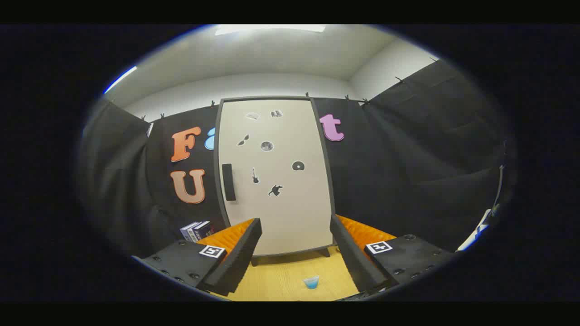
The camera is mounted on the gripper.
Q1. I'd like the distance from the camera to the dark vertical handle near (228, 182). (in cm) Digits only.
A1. 45.1

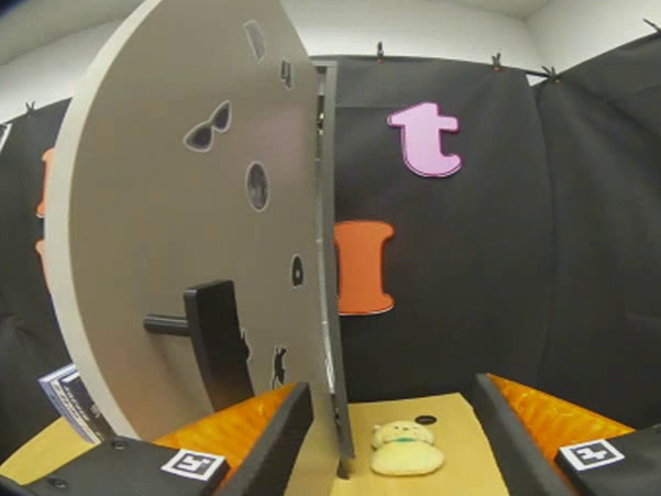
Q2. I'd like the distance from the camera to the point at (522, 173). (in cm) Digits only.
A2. 99.4

